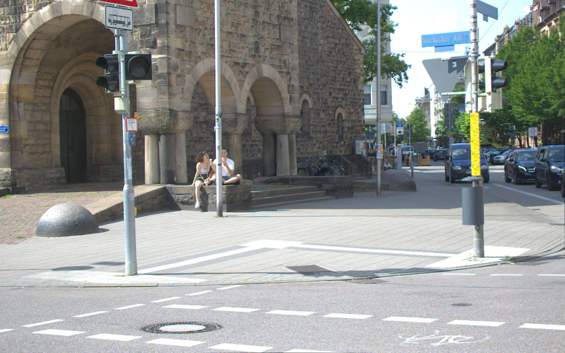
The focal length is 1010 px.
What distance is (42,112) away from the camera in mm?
28723

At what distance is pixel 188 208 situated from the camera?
24.6 metres

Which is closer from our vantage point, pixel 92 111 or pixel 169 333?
pixel 169 333

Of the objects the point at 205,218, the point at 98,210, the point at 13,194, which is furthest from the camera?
the point at 13,194

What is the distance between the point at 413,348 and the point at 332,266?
6689 mm

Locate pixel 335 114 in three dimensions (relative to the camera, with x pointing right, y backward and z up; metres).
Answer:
(2.62, -48.57, 2.81)

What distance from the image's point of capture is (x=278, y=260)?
51.7 feet

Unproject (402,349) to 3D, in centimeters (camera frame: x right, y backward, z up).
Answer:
(100, -833, -145)

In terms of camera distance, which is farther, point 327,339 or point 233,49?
point 233,49

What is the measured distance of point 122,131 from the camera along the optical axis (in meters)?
32.4

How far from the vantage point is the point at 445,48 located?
1641 centimetres

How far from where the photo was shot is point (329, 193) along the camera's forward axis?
29379mm

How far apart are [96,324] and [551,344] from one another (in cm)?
437

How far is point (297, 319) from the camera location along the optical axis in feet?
33.6

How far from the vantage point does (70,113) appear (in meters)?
30.4

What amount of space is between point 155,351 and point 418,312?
10.5 feet

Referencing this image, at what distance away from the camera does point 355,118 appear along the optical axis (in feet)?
173

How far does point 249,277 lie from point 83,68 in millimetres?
17739

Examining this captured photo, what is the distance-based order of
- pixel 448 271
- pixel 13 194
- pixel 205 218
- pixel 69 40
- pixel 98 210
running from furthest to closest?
pixel 69 40, pixel 13 194, pixel 205 218, pixel 98 210, pixel 448 271

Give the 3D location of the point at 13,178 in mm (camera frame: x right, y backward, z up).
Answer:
(-7405, -27935, -149)

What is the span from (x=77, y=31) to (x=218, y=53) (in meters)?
4.75

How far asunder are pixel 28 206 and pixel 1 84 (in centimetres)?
480

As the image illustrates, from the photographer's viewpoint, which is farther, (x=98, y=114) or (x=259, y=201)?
(x=98, y=114)
